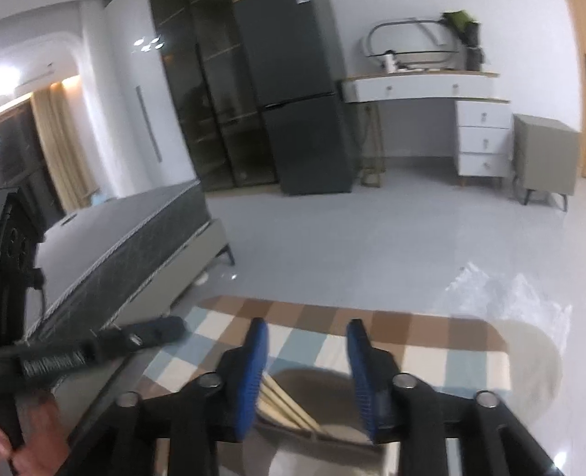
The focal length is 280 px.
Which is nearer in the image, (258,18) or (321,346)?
(321,346)

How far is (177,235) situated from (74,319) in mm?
520

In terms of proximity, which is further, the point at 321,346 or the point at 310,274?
the point at 310,274

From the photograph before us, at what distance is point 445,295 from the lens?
839 millimetres

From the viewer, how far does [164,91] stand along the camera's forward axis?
191.2cm

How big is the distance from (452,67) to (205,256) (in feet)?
6.11

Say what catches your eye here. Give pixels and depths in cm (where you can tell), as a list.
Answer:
- fridge (296, 87): 145.9 cm
- checked tablecloth (301, 337): 42.5 cm
- round grey utensil holder (324, 474)
- bed (132, 238): 83.5 cm

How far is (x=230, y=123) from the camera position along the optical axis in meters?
1.86

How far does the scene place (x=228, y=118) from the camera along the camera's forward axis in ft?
6.05

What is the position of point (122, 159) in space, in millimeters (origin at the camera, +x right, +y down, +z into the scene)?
(-1621, -760, 2251)

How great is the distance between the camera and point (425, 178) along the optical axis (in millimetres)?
1700

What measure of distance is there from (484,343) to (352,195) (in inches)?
57.03

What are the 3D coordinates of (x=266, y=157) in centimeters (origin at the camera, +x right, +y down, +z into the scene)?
(-18.7, -56.4, 192.2)

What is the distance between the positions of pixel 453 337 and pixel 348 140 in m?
1.50

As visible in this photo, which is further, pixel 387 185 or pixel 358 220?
pixel 387 185

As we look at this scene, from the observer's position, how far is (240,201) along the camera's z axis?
6.721ft

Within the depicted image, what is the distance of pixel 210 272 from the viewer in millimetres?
1310

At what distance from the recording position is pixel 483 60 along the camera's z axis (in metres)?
1.21
